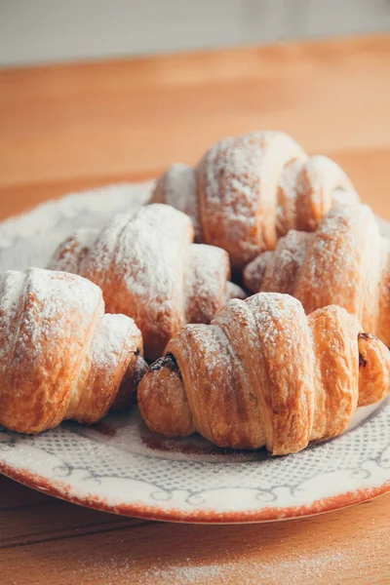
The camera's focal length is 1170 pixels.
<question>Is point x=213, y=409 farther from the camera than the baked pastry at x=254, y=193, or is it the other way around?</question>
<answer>the baked pastry at x=254, y=193</answer>
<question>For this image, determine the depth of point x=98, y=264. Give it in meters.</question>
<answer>0.567 m</answer>
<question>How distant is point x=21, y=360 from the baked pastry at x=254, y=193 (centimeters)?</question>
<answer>16.4 cm</answer>
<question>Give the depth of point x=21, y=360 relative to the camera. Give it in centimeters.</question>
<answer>50.9 cm</answer>
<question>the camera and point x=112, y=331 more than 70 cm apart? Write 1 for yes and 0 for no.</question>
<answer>0</answer>
